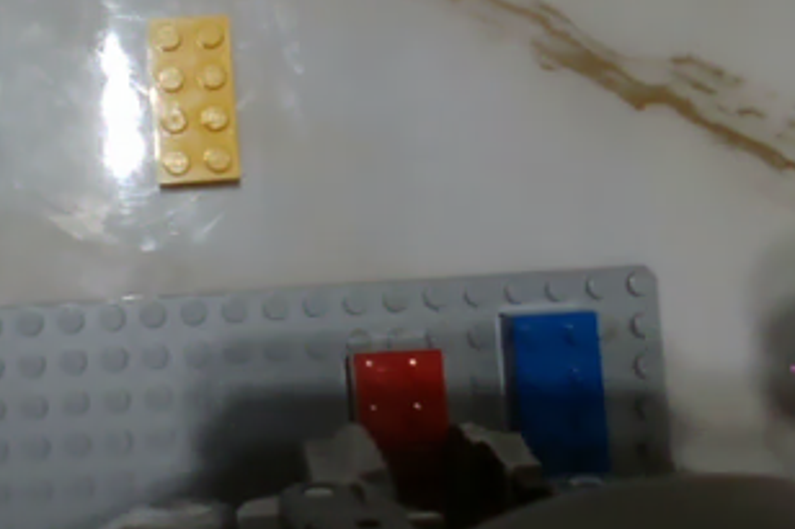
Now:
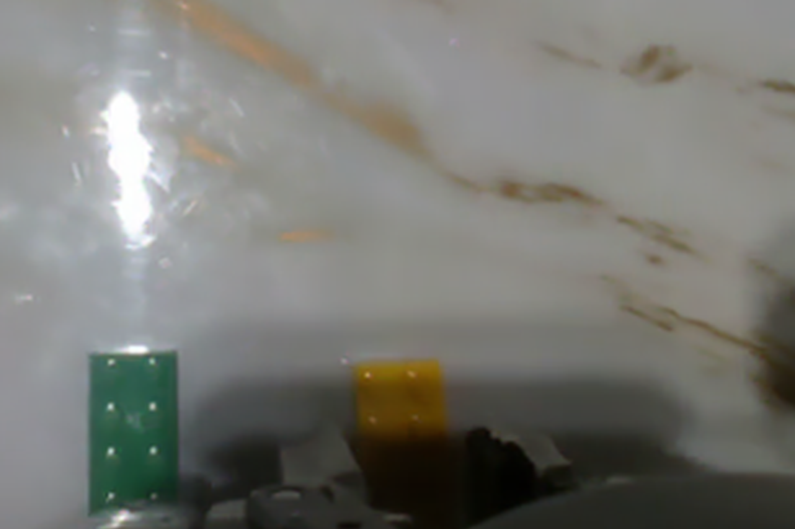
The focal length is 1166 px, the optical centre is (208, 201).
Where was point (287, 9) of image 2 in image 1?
out of view
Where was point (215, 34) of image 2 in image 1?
out of view
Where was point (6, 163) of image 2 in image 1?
out of view
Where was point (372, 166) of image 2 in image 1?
out of view
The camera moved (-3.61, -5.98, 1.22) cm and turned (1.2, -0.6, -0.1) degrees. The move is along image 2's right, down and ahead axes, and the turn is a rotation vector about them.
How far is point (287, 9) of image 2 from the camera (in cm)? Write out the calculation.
Match in image 1: out of view, so can't triangulate
Estimated depth ≈ 22.7 cm
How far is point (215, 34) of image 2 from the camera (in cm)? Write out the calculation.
Match in image 1: out of view, so can't triangulate
Estimated depth ≈ 22.6 cm
